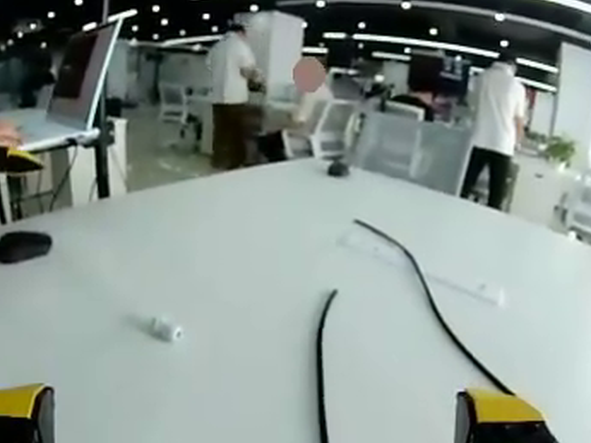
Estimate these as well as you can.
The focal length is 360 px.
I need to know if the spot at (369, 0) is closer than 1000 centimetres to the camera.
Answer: yes
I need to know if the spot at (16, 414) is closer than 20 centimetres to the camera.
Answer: yes
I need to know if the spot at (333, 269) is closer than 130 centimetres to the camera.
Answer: yes
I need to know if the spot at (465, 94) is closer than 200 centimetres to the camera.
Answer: no
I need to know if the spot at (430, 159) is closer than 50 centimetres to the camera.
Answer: no
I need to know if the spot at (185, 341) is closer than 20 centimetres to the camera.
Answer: no
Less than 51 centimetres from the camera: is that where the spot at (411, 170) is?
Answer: no
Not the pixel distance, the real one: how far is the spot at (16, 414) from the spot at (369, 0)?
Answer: I'd say 615 centimetres.
